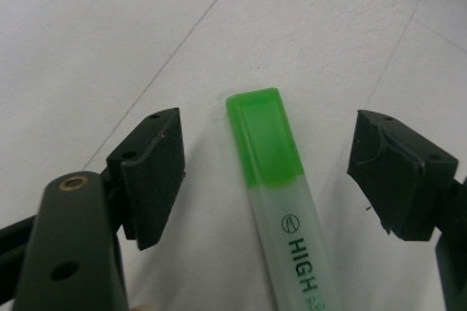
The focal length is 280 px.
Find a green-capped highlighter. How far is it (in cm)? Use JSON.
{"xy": [280, 197], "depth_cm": 10.8}
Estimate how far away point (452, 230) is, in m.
0.071
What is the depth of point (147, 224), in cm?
8.1
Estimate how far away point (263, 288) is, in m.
0.114
